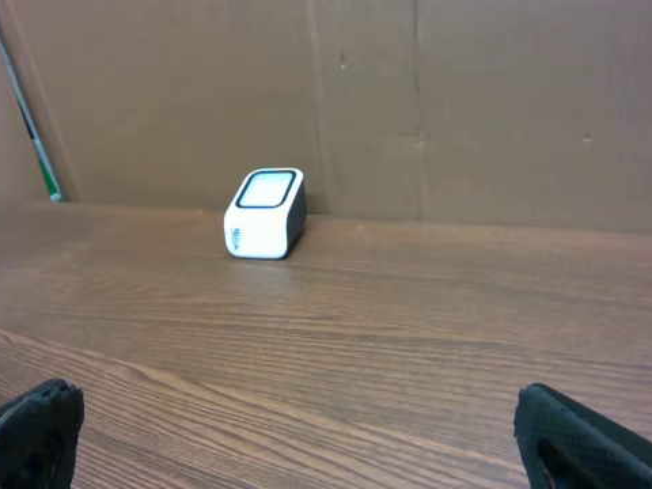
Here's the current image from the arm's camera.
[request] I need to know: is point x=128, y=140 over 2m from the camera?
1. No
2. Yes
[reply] 1
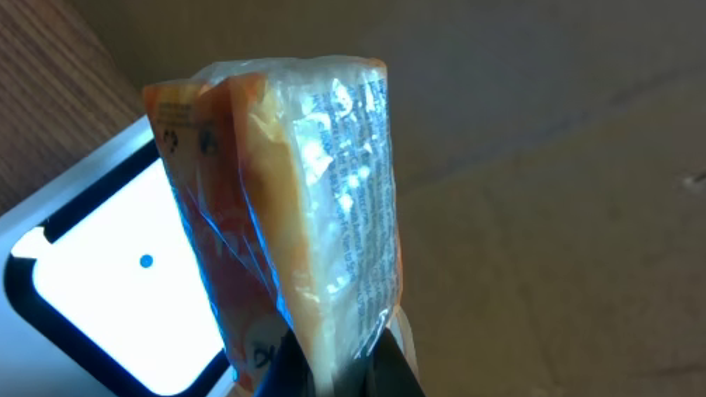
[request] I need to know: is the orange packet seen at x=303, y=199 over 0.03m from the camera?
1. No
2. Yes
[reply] 2
